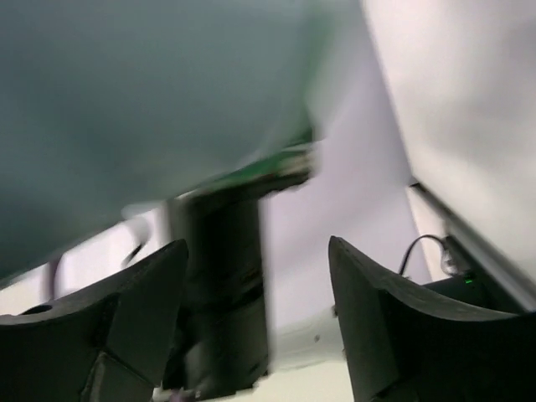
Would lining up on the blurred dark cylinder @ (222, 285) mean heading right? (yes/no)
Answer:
No
